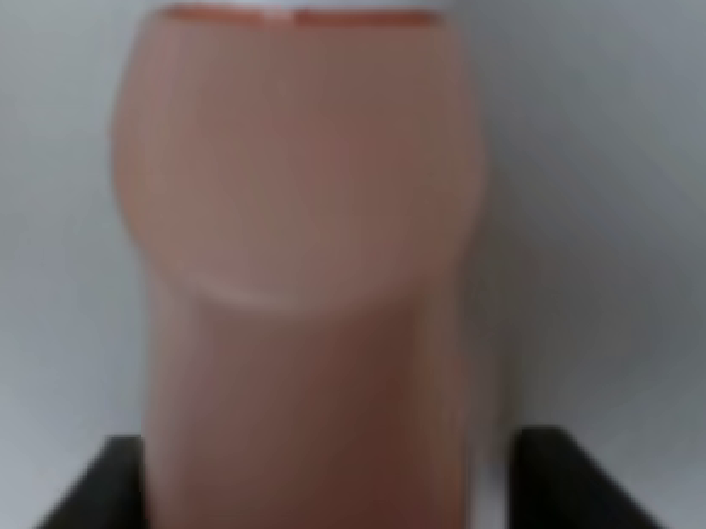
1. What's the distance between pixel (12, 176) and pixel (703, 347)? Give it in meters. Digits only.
0.083
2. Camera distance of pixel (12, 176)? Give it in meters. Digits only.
0.117
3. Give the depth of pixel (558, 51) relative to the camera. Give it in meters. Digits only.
0.113
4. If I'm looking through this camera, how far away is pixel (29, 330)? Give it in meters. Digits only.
0.123
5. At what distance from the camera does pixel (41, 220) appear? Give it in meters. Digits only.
0.119
